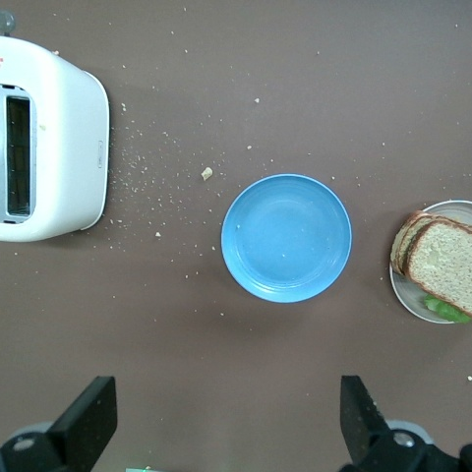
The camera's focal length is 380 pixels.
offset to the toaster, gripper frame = left 246 mm; up 178 mm; forward 273 mm
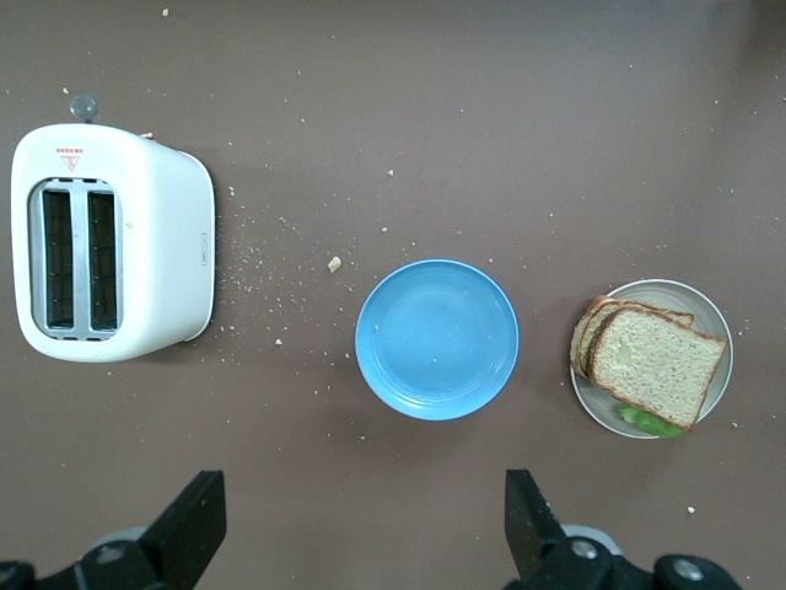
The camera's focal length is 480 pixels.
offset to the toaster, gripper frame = left 258 mm; up 124 mm; forward 293 mm
